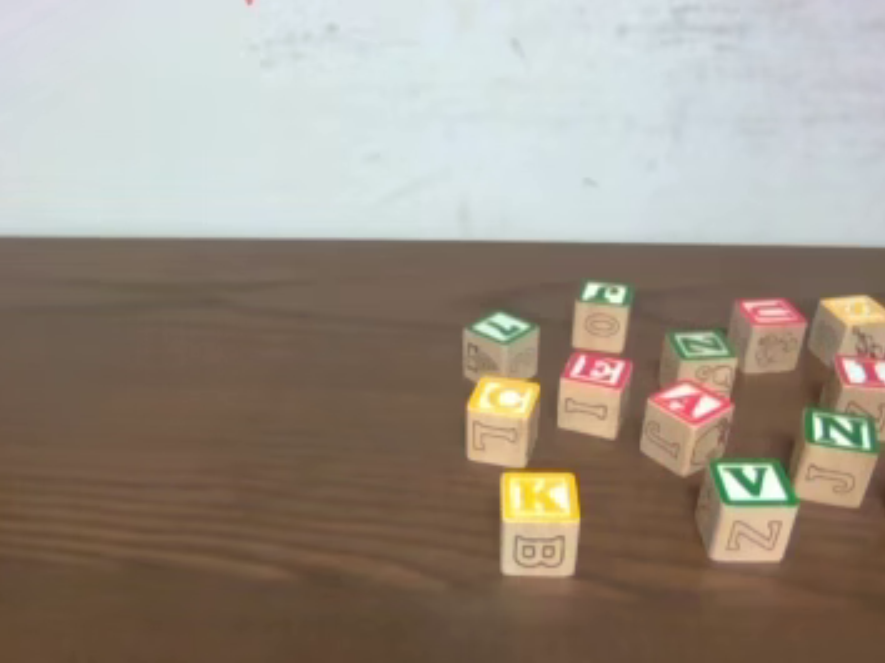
Hey, how wide's the green-faced cube at (838,444)?
[A] 0.5 cm
[B] 1.0 cm
[C] 3.2 cm
[D] 1.8 cm
Answer:
[C] 3.2 cm
Guess how far the green-faced cube at (838,444) is from the lens.
[A] 10.0 cm
[B] 34.4 cm
[C] 18.6 cm
Answer:
[B] 34.4 cm
